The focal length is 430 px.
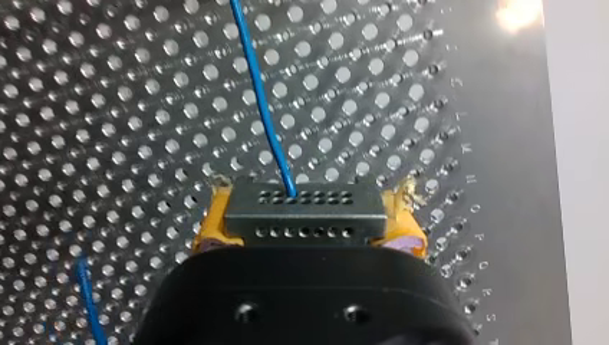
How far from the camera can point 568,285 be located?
11.11 inches

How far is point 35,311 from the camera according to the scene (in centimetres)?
34.5

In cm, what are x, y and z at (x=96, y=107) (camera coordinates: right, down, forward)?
(-13.8, -4.7, 28.9)

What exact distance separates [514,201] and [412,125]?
0.263 feet

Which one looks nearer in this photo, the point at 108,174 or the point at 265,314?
the point at 265,314

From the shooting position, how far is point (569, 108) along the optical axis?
254mm

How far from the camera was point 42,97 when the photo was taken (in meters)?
0.292

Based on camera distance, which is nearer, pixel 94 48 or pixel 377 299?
pixel 377 299

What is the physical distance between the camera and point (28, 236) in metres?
0.326

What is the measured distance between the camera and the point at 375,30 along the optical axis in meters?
0.252

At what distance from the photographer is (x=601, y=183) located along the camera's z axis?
10.42 inches

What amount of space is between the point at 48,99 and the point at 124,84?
5.7 centimetres

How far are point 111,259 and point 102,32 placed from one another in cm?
16.1

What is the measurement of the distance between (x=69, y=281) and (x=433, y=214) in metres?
0.275

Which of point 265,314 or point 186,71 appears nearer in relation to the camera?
point 265,314

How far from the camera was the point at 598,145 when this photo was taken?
0.258 m

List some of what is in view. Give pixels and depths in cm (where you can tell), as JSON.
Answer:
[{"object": "table", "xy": [108, 107], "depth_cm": 28.8}, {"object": "blue cable", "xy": [260, 107]}, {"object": "connector", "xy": [300, 212], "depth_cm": 11.8}]

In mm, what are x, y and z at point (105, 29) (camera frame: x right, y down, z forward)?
(-126, -94, 274)
